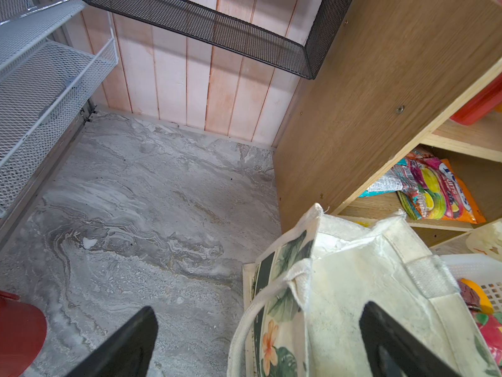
1. If air were blown at the cream tote at (x=354, y=277) from the outside inward toward the photo's middle, which way would the cream tote at (x=354, y=277) be pushed, left or right?
left
2. Drawing a vertical divider line midway between the multicoloured candy packet at (x=435, y=189) and the cream tote at (x=354, y=277), which side of it is the cream tote at (x=354, y=277) on, right or left?
left
3. To fix the centring error on the multicoloured candy packet at (x=435, y=189), should the camera be rotated left or right?
right
4. Making a collage where they overlap and the real depth order is kept, which of the multicoloured candy packet at (x=435, y=189) or the cream tote at (x=354, y=277) goes in front?
the cream tote
5. With +z pointing forward from the camera, does the multicoloured candy packet at (x=435, y=189) have the lesser z coordinate compared with the cream tote at (x=354, y=277)?
no
